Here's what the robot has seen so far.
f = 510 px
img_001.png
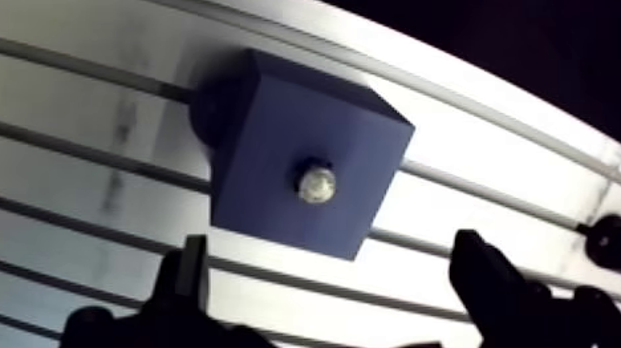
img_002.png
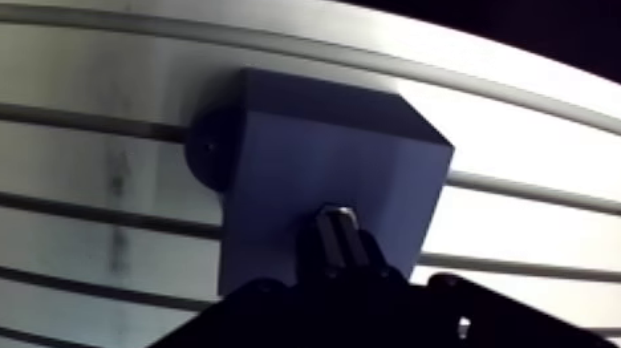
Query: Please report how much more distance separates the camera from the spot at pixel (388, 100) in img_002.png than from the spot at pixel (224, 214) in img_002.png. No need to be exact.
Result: about 4 cm
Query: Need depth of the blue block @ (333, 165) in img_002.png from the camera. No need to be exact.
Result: about 17 cm
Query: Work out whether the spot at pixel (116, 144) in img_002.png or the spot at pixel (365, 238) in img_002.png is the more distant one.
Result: the spot at pixel (116, 144) in img_002.png
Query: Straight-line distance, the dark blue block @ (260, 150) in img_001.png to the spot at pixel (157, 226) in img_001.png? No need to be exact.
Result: about 12 cm
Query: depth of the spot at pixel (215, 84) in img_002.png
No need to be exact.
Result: about 23 cm
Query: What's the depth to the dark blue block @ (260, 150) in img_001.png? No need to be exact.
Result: about 22 cm
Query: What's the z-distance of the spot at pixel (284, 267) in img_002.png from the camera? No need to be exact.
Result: about 19 cm
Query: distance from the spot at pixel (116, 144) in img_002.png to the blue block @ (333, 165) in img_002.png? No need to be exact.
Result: about 12 cm
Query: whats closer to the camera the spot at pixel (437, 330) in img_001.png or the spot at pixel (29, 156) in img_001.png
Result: the spot at pixel (29, 156) in img_001.png
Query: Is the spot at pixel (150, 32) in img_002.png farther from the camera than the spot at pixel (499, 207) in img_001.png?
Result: no
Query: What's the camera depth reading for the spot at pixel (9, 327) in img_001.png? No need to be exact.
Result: about 32 cm
